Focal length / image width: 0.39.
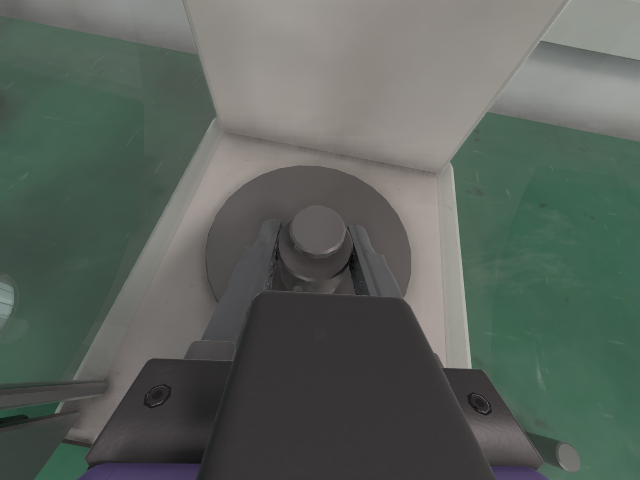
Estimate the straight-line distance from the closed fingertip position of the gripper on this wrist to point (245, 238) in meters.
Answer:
0.060

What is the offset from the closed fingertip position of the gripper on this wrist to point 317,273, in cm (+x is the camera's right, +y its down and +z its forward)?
(0.3, 2.1, -3.8)

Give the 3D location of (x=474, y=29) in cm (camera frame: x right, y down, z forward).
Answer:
(9.9, -13.4, 16.4)

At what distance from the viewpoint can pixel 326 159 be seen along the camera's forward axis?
0.890 feet

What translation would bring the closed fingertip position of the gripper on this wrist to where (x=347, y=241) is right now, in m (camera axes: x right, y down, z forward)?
(0.019, 0.005, -0.028)

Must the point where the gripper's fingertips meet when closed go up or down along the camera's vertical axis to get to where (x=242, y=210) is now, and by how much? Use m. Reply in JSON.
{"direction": "up", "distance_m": 0.020}

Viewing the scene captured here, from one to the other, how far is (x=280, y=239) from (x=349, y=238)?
38 millimetres

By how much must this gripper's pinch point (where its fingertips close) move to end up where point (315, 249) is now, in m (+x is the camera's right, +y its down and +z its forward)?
(0.002, 0.008, -0.051)

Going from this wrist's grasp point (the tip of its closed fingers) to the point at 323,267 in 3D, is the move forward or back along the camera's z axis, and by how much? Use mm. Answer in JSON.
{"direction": "back", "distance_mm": 36}

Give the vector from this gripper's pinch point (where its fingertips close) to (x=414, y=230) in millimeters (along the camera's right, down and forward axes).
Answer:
(93, -5, 73)

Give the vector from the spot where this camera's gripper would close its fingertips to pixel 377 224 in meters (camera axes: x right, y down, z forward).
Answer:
(0.052, -0.009, 0.045)

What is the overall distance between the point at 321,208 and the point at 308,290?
4.8cm

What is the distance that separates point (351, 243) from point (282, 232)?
3.8 cm

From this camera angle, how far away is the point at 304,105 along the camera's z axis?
0.757ft

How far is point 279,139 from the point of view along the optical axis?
0.270 m

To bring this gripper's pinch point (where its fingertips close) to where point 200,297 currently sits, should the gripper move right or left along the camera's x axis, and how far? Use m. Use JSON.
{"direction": "left", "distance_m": 0.087}

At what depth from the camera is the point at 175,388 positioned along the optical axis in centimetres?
5.3

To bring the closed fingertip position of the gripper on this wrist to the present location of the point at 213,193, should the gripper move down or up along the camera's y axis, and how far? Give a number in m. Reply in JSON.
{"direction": "up", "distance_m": 0.039}

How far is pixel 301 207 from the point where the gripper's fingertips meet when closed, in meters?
0.052

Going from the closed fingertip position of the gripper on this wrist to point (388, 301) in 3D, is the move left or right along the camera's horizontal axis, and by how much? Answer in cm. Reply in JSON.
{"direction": "right", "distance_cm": 1.7}
